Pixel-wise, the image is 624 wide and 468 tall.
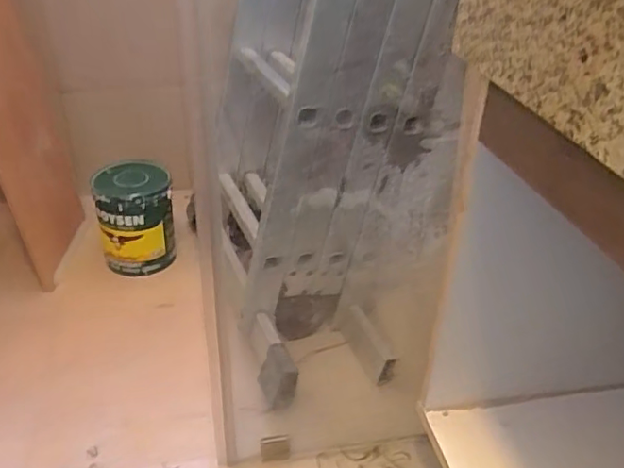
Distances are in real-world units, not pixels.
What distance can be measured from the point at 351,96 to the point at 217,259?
41.0cm

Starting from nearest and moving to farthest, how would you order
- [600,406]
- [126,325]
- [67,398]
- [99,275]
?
[600,406] < [67,398] < [126,325] < [99,275]

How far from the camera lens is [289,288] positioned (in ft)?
3.615

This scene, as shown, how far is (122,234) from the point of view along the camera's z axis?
1.275 metres

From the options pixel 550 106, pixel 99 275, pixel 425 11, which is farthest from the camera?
pixel 99 275

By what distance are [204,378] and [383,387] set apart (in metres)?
0.328

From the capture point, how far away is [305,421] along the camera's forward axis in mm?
970

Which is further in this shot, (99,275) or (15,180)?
(99,275)

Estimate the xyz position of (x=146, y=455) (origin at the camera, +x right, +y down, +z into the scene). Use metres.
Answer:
(-0.258, 0.347, 0.924)

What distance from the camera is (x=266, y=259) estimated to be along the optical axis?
1054 millimetres

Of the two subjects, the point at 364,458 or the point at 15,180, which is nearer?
the point at 364,458

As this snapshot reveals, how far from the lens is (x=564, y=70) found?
428 mm

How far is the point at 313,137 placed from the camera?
96.1cm

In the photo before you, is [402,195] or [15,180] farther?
[15,180]

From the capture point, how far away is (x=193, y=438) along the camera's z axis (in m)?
0.943

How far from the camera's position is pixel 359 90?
94.3cm

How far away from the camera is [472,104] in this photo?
61.4 cm

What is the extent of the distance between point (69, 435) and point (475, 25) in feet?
2.958

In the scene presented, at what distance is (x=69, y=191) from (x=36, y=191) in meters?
0.119

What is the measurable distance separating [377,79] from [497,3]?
439 millimetres

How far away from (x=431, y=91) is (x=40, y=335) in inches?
41.91

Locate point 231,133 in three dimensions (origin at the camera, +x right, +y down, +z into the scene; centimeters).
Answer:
(-19.4, -24.3, 144.0)

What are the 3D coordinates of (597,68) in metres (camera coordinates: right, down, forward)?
(0.182, -0.106, 0.398)
